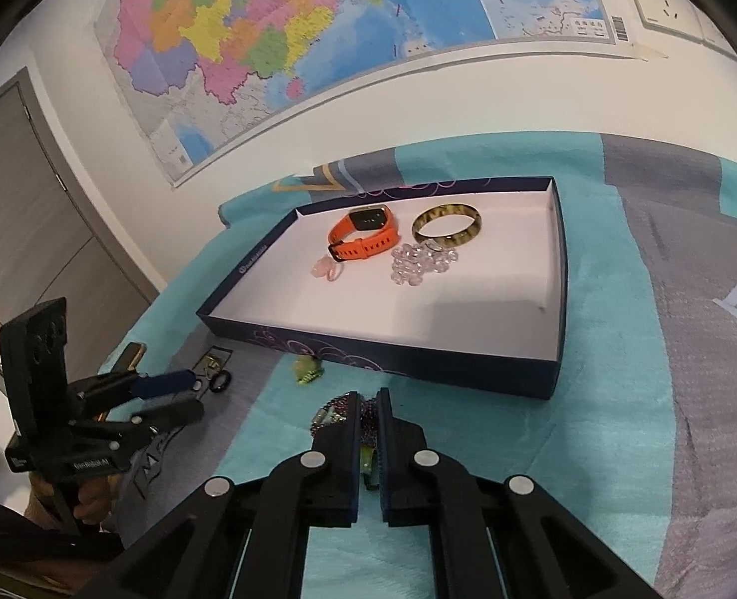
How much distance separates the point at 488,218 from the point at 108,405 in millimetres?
353

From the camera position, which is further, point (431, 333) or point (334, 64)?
point (334, 64)

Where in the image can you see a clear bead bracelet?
(421,264)

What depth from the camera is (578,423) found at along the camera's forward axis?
107 millimetres

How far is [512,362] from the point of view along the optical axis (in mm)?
115

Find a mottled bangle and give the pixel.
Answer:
(446, 224)

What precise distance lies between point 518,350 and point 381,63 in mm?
348

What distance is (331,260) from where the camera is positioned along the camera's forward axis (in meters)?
0.280

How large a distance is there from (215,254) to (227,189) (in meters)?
0.193

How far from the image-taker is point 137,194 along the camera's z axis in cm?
77.7

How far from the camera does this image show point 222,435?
0.602 ft

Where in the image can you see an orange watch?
[364, 231]

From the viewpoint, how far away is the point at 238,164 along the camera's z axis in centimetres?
51.1

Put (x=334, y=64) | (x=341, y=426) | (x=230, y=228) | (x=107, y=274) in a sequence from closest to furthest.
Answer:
1. (x=341, y=426)
2. (x=334, y=64)
3. (x=230, y=228)
4. (x=107, y=274)

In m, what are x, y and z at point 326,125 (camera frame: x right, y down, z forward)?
(-0.059, -0.251, 0.387)

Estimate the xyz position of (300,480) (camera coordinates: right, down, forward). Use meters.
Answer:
(-0.017, 0.044, 0.064)

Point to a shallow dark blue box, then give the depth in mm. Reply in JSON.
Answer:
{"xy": [388, 351], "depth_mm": 151}

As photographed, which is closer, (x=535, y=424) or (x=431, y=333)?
(x=535, y=424)

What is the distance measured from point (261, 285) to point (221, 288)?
0.043 meters

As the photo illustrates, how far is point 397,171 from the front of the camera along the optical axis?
0.372m

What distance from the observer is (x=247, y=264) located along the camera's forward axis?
314 mm
